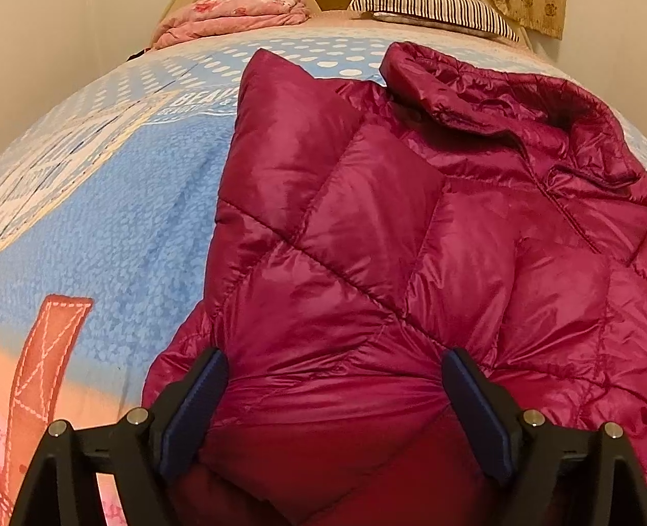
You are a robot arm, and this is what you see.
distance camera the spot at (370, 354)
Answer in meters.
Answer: About 0.108 m.
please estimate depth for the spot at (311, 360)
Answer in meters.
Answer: About 0.108 m.
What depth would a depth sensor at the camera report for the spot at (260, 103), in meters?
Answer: About 0.118 m.
